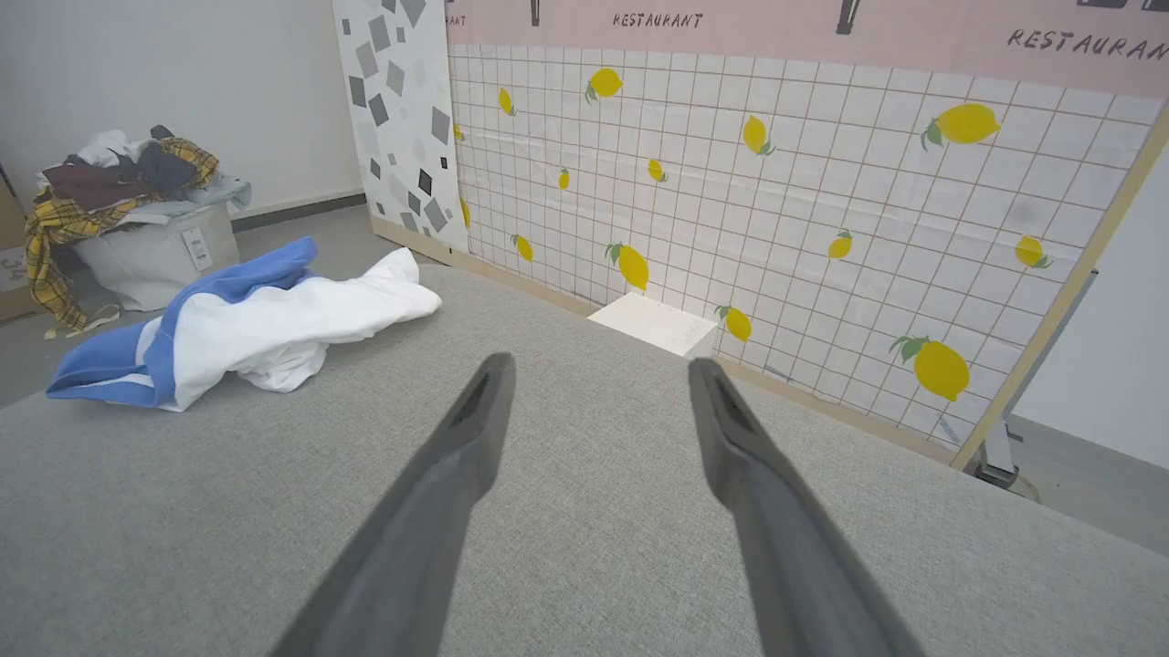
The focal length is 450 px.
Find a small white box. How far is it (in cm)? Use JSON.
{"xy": [679, 331], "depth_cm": 91.1}
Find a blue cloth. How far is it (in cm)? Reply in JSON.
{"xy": [99, 368], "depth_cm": 33.4}
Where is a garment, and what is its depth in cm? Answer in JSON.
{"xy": [253, 322], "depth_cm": 33.6}
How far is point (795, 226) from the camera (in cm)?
78.0
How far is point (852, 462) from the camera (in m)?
0.32
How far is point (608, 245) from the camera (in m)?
1.05
